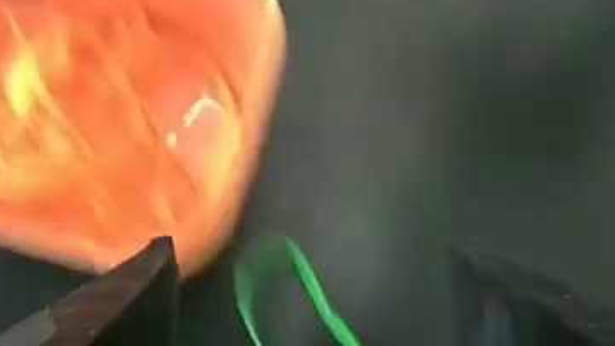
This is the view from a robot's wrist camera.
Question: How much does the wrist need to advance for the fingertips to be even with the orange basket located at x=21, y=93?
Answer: It's 3.8 inches.

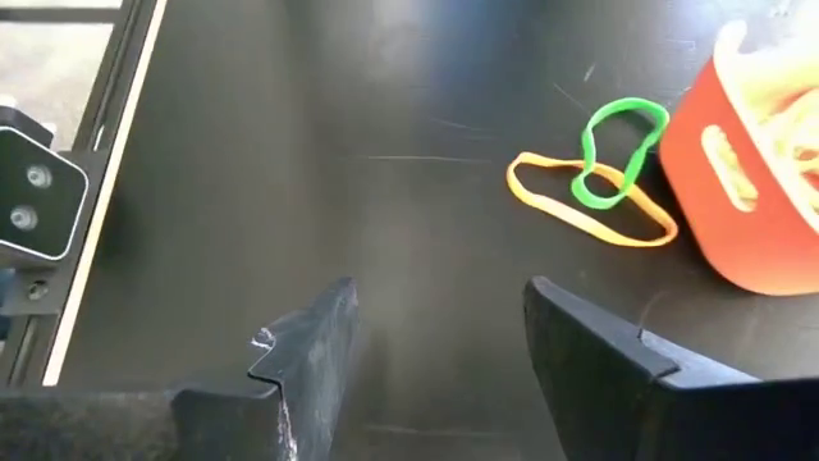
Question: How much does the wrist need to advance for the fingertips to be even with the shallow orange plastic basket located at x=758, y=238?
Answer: It's 1.3 inches.

